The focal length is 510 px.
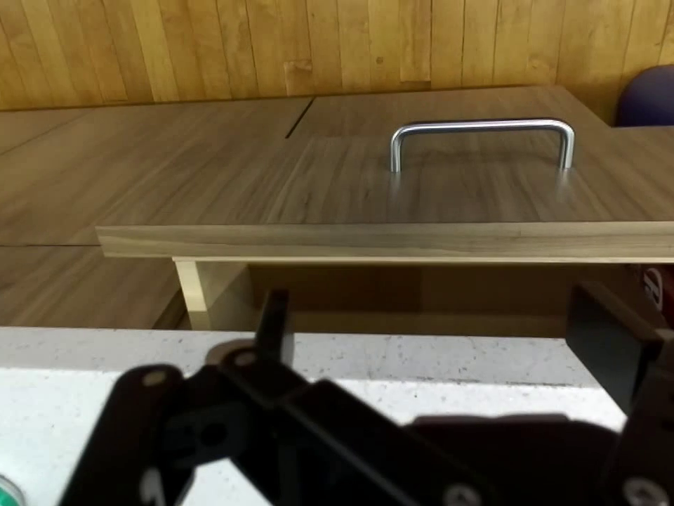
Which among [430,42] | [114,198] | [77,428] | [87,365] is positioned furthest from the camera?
[430,42]

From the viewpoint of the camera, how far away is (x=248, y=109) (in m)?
0.916

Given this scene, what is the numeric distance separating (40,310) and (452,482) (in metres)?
0.401

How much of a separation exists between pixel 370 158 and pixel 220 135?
0.479 m

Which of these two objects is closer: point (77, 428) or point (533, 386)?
point (533, 386)

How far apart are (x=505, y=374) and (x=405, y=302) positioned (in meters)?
0.167

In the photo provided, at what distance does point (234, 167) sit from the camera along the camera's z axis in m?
0.353

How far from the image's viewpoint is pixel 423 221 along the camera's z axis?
263 millimetres

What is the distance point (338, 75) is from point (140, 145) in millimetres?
433

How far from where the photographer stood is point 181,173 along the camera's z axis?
0.348m

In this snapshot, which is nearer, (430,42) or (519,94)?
(519,94)

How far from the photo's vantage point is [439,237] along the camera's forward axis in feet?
0.863

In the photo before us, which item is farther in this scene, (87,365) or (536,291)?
(536,291)

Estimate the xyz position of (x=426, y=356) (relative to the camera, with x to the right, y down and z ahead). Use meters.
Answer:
(0.046, 0.054, 0.266)

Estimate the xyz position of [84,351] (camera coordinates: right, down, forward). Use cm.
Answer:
(-14.3, 5.6, 29.1)

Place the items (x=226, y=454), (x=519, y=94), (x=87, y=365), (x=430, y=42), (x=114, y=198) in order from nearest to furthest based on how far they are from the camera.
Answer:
1. (x=226, y=454)
2. (x=87, y=365)
3. (x=114, y=198)
4. (x=519, y=94)
5. (x=430, y=42)

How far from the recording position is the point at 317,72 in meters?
1.014

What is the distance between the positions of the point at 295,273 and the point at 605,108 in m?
0.840

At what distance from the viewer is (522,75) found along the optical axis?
0.970m

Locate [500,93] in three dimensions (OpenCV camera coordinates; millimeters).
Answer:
(285, -279, 892)

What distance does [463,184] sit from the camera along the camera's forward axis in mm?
298

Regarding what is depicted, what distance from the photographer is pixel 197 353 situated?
0.922ft

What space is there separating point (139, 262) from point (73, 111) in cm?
71.8
